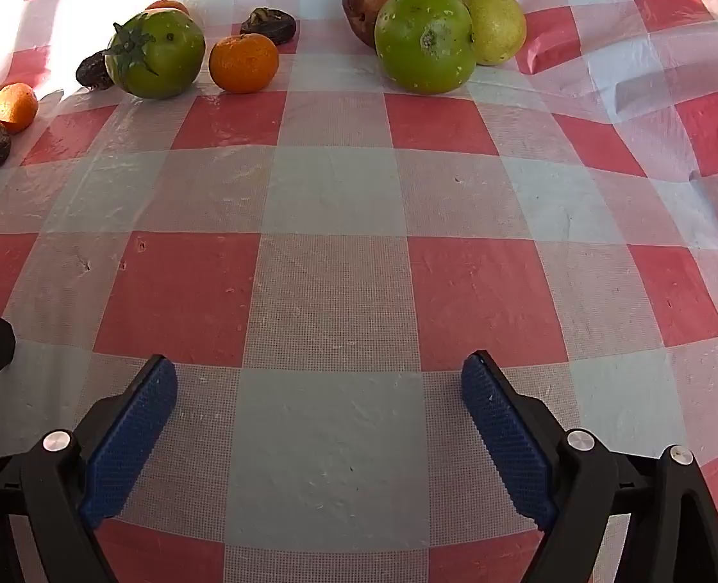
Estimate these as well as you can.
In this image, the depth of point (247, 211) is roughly 153 millimetres.
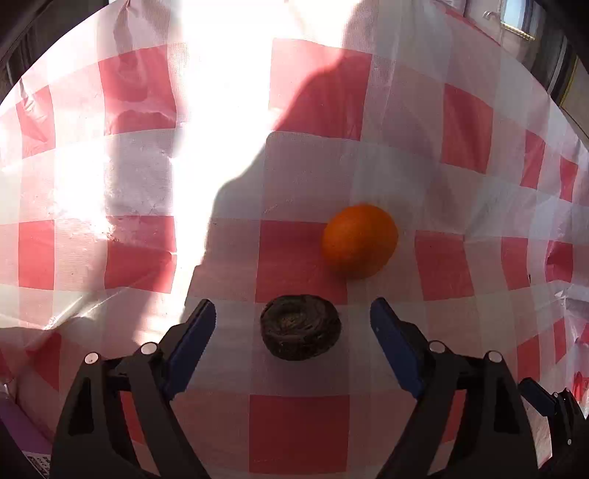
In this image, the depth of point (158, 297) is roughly 134 millimetres.
